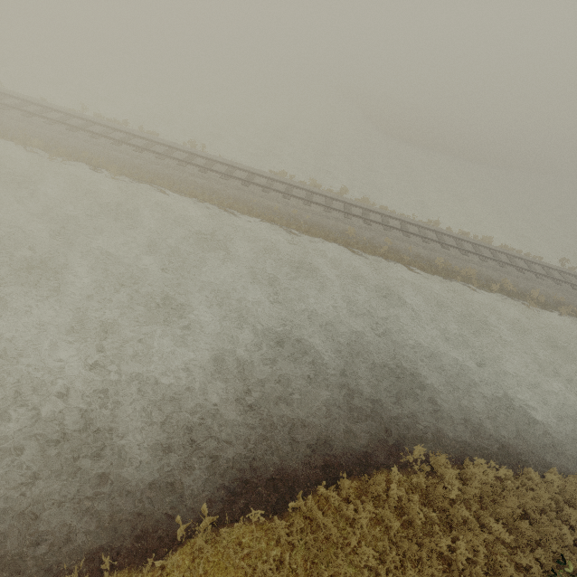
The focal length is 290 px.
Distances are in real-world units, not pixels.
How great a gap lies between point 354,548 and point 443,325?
11.2m

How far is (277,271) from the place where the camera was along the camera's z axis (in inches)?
587

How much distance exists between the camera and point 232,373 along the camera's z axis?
10282mm

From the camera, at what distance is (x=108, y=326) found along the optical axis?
10.5m

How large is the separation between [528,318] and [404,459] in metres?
14.4

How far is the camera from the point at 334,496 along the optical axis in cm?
802

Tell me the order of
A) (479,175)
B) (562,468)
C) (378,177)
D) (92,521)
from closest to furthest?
(92,521), (562,468), (378,177), (479,175)

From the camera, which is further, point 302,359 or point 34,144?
point 34,144

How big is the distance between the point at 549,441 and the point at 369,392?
25.0ft

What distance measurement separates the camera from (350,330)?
13.2 m

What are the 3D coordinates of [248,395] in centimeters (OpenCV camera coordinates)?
(-136, 363, 981)

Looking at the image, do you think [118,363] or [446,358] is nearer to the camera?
[118,363]

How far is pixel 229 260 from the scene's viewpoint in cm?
1462

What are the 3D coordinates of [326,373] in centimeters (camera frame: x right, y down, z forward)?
(146, 328, 1122)

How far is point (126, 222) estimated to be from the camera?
14.9 meters

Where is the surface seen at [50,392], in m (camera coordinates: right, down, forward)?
(-6.99, 3.04, 8.49)

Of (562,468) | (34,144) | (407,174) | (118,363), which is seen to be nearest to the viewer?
(118,363)

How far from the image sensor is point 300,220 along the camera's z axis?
59.5 feet

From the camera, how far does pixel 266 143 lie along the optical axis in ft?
93.1

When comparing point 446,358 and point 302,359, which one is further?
point 446,358

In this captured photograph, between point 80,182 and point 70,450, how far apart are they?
48.5ft
